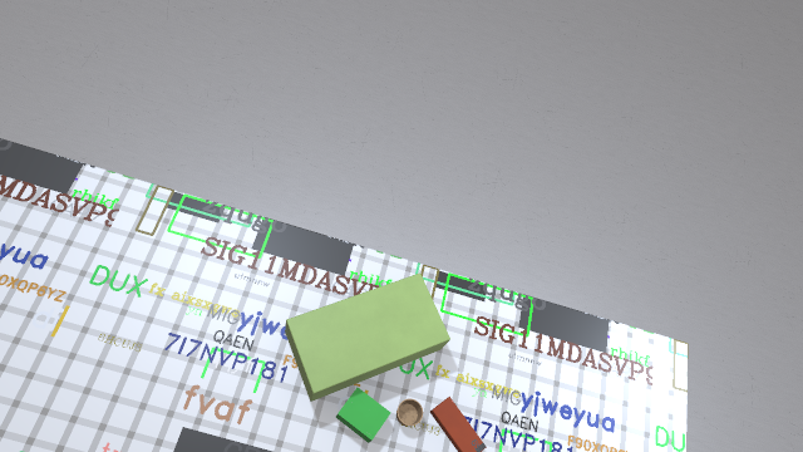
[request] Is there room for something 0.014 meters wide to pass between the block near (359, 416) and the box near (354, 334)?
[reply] nope
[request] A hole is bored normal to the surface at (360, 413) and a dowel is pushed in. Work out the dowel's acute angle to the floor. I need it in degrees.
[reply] ~90°
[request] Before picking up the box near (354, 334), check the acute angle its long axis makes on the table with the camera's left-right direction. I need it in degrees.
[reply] ~24°
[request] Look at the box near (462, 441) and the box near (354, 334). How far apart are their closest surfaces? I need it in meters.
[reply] ~0.059 meters
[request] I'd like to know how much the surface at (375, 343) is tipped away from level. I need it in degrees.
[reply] ~0°
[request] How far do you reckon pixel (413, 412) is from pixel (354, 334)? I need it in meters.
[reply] ~0.126 meters
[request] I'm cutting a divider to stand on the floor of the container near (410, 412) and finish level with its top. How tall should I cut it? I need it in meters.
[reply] ~0.018 meters
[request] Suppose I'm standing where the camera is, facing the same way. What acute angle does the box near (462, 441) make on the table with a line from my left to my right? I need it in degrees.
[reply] ~53°
